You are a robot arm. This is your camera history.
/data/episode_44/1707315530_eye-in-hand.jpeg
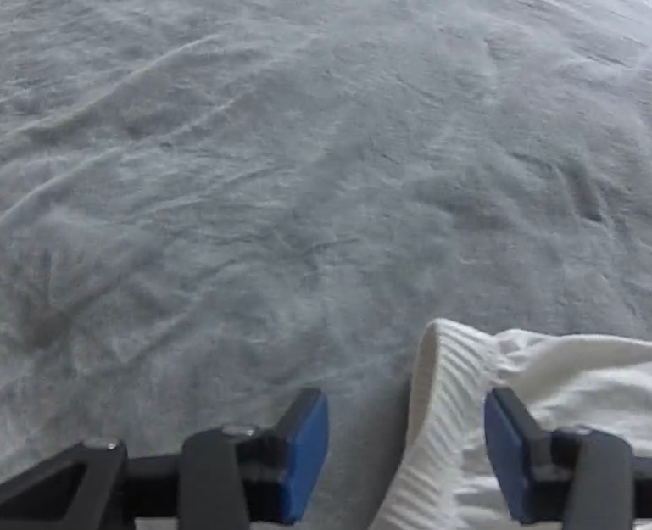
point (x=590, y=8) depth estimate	0.505 meters
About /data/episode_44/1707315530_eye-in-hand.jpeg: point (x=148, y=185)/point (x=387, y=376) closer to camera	Point (x=387, y=376)
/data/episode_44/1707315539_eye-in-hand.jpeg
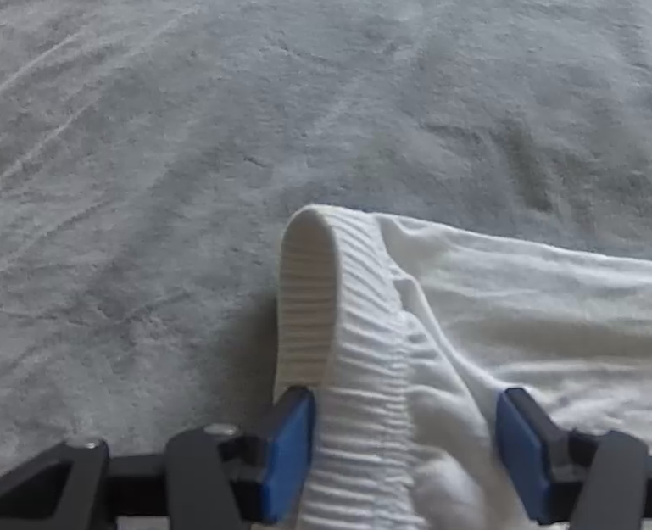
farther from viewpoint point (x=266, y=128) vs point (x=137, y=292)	Point (x=266, y=128)
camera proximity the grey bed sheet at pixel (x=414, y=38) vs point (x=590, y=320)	Point (x=590, y=320)
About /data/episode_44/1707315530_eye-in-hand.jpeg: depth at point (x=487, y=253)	0.272 meters
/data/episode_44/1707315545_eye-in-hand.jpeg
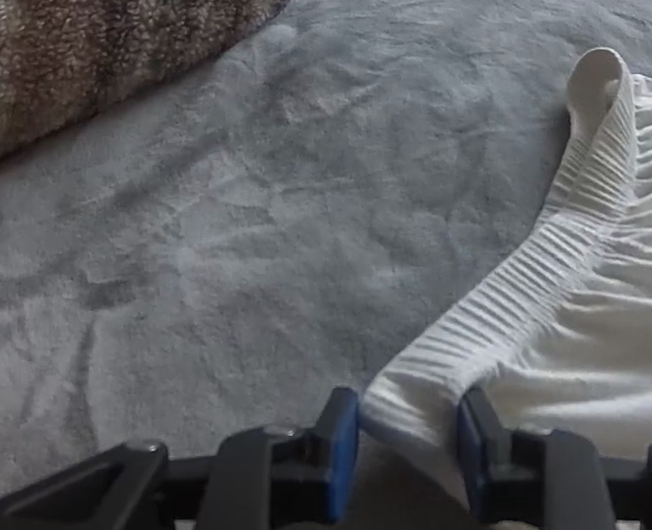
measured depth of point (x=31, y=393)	0.176 meters
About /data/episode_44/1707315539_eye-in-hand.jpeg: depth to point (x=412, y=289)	0.178 meters
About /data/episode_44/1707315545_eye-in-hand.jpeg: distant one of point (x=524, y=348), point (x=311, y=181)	Point (x=311, y=181)
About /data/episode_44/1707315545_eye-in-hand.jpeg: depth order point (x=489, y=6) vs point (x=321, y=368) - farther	Point (x=489, y=6)
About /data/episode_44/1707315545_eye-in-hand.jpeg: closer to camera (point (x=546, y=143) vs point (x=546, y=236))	Point (x=546, y=236)
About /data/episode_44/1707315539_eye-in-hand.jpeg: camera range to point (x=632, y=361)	0.166 meters
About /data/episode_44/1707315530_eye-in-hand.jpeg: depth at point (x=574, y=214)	0.295 meters
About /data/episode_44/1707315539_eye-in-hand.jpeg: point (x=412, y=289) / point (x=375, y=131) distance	0.087 meters
